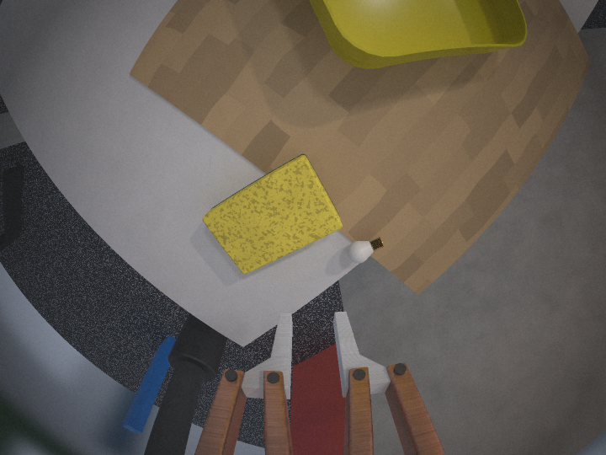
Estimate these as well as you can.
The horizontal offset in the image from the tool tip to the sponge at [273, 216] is 2.9 cm to the left.
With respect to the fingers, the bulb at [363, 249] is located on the right.
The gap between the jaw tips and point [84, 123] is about 32.3 cm.
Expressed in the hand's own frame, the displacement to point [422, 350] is 23.6 cm to the right, 31.0 cm down and 17.1 cm forward.
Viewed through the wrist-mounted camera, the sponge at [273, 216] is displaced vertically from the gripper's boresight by 0.4 cm up.
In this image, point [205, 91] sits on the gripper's left.
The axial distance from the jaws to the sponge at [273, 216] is 11.1 cm.
